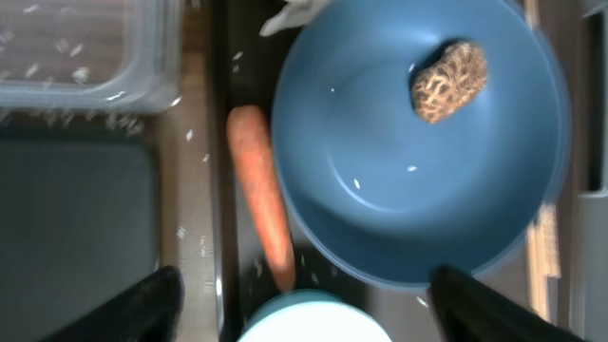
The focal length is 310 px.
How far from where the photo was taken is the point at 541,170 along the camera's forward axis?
0.22 meters

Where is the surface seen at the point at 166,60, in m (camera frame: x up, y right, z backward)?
(0.062, -0.079, -0.173)

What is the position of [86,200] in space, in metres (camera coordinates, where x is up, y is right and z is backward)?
(-0.020, -0.147, -0.205)

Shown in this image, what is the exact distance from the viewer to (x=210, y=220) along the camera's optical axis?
0.726 ft

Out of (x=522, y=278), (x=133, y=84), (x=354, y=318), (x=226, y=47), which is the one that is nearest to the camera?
(x=133, y=84)

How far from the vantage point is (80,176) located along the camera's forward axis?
0.20 meters

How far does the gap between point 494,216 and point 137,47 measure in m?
0.25

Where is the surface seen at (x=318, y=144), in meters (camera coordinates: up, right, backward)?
(0.020, 0.009, -0.231)

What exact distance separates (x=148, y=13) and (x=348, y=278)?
21.2 centimetres

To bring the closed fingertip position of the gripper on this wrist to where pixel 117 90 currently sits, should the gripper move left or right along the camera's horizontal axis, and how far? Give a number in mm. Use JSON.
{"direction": "left", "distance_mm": 73}

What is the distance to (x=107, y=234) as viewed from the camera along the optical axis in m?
0.21

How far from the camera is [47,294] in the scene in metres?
0.20

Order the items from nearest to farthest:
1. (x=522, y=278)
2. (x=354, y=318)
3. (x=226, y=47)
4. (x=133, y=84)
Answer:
(x=133, y=84)
(x=354, y=318)
(x=226, y=47)
(x=522, y=278)

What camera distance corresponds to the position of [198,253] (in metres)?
0.22

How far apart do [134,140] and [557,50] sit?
34.2 cm

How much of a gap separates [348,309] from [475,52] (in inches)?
7.80

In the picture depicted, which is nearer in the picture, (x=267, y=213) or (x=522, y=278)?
(x=267, y=213)

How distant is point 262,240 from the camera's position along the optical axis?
0.21m

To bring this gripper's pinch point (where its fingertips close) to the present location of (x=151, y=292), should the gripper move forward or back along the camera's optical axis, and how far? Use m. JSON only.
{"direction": "back", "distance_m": 0.017}

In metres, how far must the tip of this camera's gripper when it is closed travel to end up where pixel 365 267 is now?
0.12

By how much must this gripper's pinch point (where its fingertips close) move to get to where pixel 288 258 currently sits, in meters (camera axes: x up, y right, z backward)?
(-0.028, -0.012, -0.123)

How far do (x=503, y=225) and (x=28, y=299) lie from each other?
328 mm

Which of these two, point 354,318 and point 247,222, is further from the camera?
point 247,222

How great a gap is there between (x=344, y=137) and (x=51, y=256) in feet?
0.71

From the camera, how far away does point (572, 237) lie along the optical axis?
262mm

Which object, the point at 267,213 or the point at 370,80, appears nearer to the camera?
the point at 267,213

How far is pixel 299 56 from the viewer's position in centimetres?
18.8
